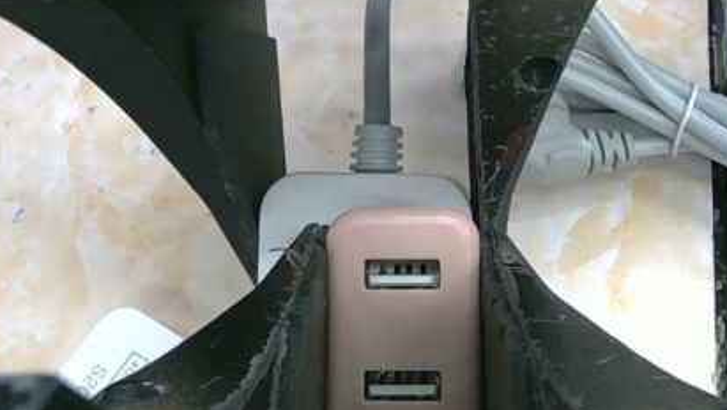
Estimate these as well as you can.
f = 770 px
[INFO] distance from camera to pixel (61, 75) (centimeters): 35.4
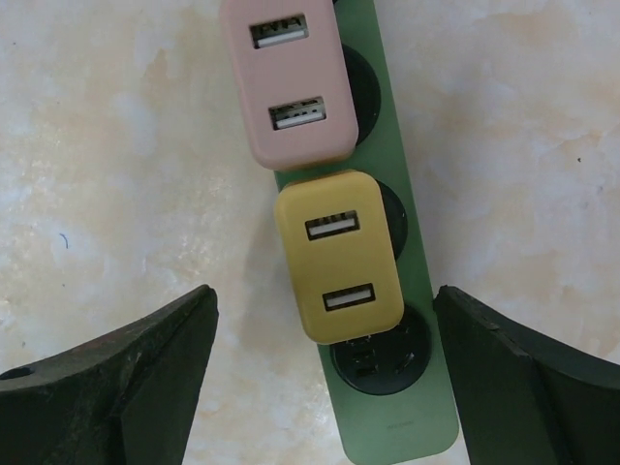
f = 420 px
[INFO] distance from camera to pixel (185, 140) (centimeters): 17.4
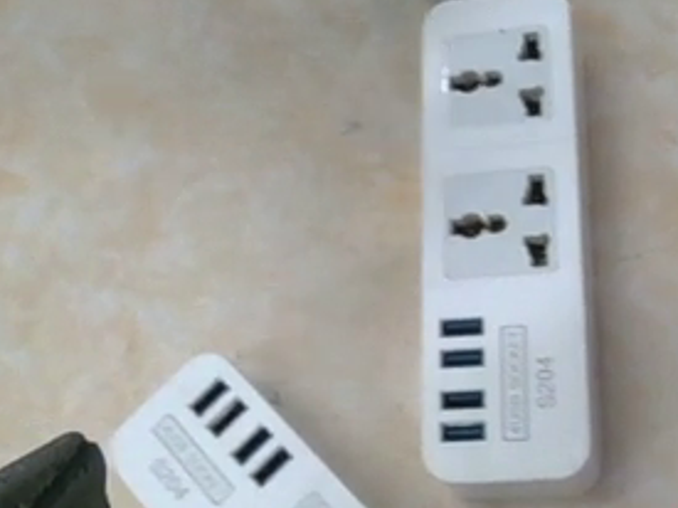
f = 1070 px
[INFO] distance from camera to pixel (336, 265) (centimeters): 37.1
